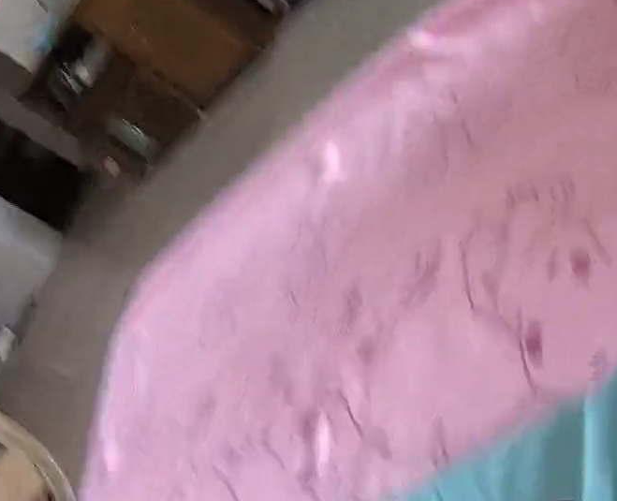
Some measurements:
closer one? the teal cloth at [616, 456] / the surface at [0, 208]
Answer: the teal cloth at [616, 456]
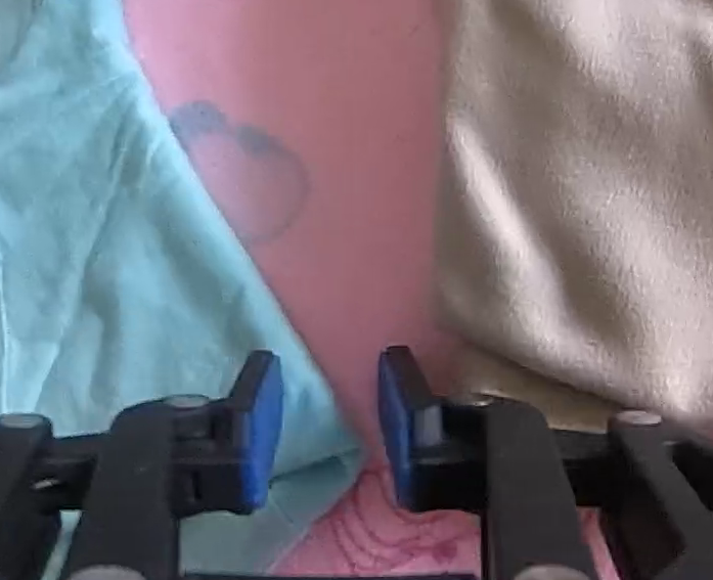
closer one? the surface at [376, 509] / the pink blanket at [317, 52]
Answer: the surface at [376, 509]
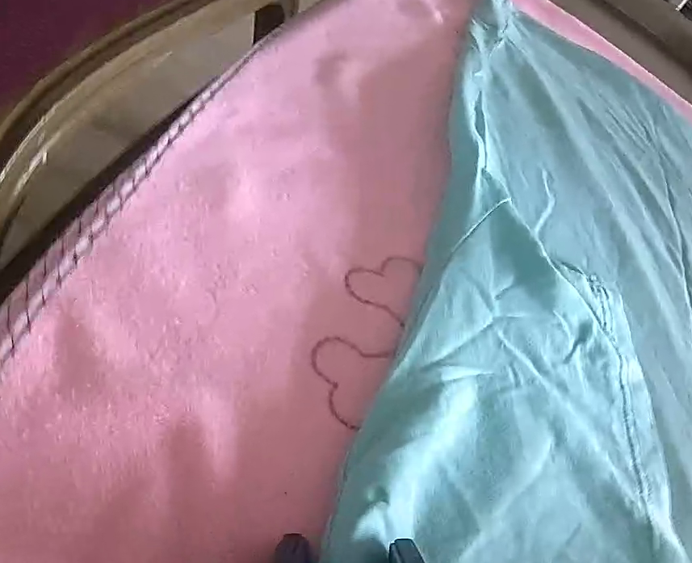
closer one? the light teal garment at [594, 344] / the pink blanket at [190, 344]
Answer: the pink blanket
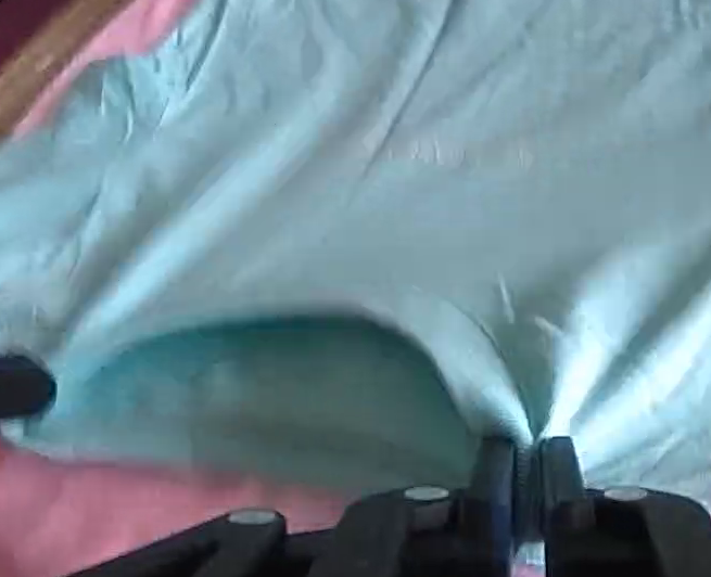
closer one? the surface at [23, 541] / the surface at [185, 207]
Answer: the surface at [23, 541]
